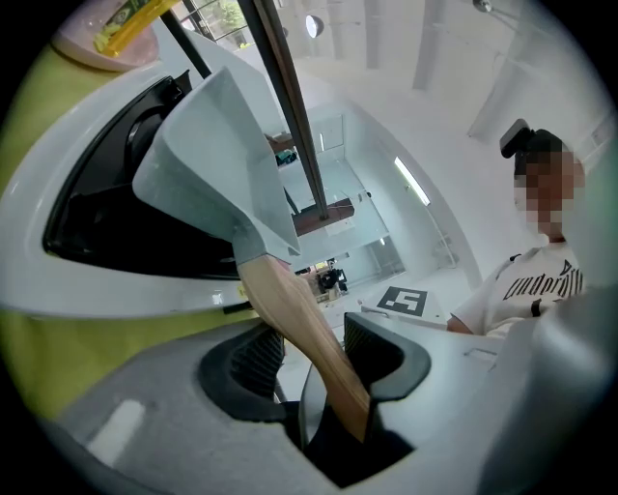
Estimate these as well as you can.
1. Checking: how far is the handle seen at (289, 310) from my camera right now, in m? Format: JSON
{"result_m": 0.07}
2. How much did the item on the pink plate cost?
The photo can't tell its price.
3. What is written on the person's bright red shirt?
The shirt is white, not red; its dark lettering is stylized.
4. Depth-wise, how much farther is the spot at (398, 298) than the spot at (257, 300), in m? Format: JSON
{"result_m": 0.08}
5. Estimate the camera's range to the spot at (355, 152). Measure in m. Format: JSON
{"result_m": 3.63}
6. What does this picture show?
A fisheye view of a gripper with black ribbed fingers holding the wooden handle of a pale grey scoop-like tool, with a black-and-white marker and a person with a blurred face in a bright white room behind.
